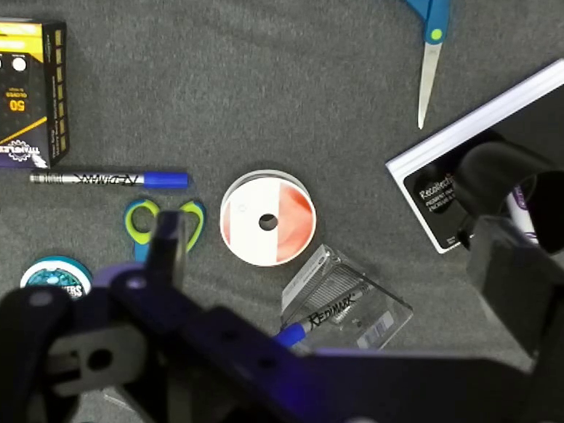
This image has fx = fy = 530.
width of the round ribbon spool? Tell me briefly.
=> Probably around 10.1 cm.
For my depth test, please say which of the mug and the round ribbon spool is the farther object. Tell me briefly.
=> The round ribbon spool, by depth.
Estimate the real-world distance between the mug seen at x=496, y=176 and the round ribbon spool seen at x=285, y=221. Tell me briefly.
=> Roughly 20.5 cm.
